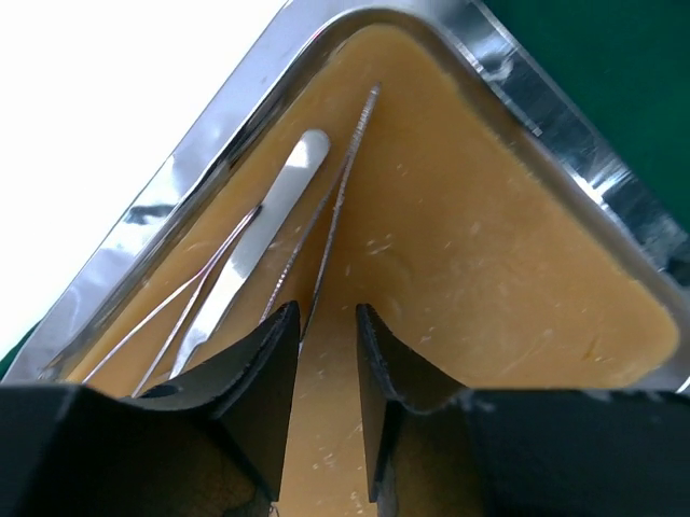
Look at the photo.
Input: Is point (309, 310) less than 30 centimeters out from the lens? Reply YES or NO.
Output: YES
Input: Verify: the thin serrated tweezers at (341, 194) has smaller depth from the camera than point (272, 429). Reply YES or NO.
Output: NO
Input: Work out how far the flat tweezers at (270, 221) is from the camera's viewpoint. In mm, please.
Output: approximately 143 millimeters
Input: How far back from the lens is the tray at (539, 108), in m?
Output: approximately 0.120 meters
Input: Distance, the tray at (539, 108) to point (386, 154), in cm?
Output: approximately 4.6 centimeters
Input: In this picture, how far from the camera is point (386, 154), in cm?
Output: approximately 13.5 centimeters
